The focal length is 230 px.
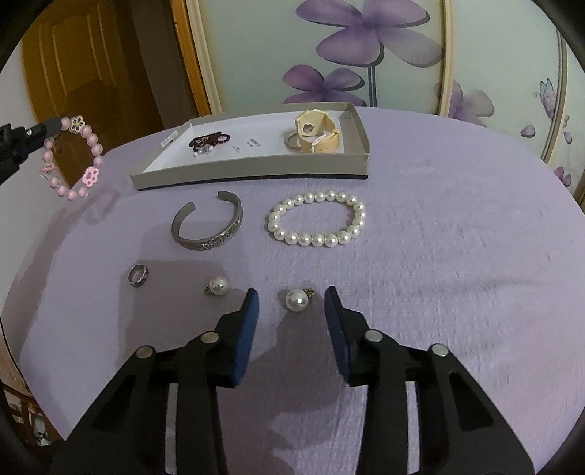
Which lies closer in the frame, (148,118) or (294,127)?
(294,127)

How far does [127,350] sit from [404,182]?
28.2 centimetres

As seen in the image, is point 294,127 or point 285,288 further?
point 294,127

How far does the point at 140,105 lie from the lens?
121.6cm

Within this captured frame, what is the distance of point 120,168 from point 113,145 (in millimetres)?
1192

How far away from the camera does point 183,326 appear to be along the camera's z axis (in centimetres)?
12.8

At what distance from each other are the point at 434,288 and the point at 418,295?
0.047ft

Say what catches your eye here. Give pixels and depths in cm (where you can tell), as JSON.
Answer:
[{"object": "dark bead bracelet", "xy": [208, 142]}, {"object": "pearl earring", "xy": [297, 299], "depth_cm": 12.7}, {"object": "white pearl bracelet", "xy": [316, 217]}, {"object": "silver cuff bangle", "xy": [208, 227]}, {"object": "silver ring", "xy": [138, 276]}, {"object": "cream watch", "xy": [316, 134]}]

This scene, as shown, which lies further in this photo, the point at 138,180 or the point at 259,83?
the point at 259,83

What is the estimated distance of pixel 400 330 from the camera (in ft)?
0.37

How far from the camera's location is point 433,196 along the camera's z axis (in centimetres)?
18.4

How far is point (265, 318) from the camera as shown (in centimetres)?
12.9

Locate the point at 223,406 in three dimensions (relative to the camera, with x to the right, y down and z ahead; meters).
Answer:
(-0.037, 0.093, 0.094)

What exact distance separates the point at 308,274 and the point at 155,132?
1.97 m

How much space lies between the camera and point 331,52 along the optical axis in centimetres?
51.6

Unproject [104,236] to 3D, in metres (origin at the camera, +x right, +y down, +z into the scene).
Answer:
(-0.227, -0.001, 0.202)

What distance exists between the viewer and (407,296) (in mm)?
126

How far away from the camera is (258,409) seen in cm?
9.3
